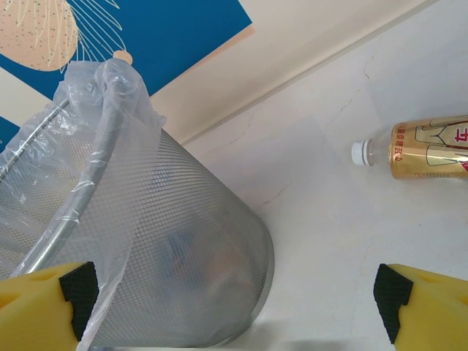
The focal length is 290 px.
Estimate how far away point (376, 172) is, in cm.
36.3
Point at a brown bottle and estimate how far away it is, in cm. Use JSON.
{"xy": [431, 150], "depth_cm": 27.7}
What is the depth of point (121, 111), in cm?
21.2
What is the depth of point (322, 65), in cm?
52.4
